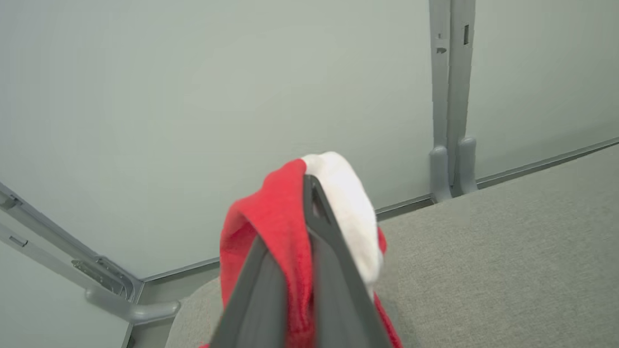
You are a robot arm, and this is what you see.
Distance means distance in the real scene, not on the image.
- Euclidean the spot at pixel <441, 73>–the spot at pixel <146, 199>: 28.2 in
- the spot at pixel <146, 199> depth estimate: 25.6 in
- the spot at pixel <197, 172> / the spot at pixel <186, 166> distance: 1.1 in
- the spot at pixel <264, 108> minus the spot at pixel <404, 304> depth: 8.7 in
- the spot at pixel <197, 172> distance from lens: 24.2 in
- the spot at pixel <494, 158> z-depth: 26.9 in
- the spot at pixel <441, 73> depth from viewpoint: 20.8 in
